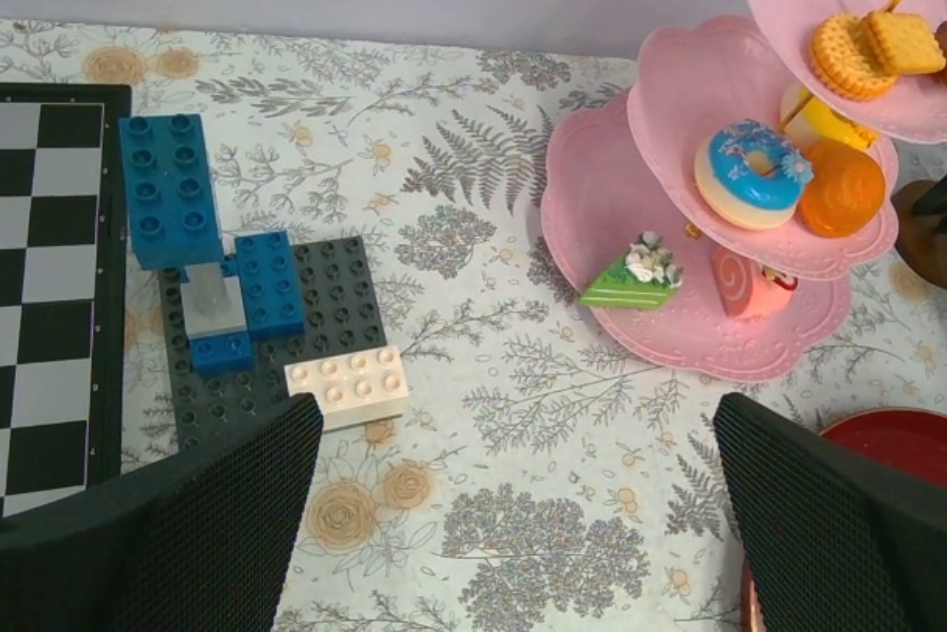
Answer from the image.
Camera distance of the blue-iced donut, in inches?
=> 15.2
Camera distance of the green cake slice, in inches?
=> 17.9
Is the blue-iced donut small enough across to fit a 4.4 inches opening?
=> yes
distance the blue-iced donut at (748,196) and the green cake slice at (639,282)
[inches]
=> 3.9
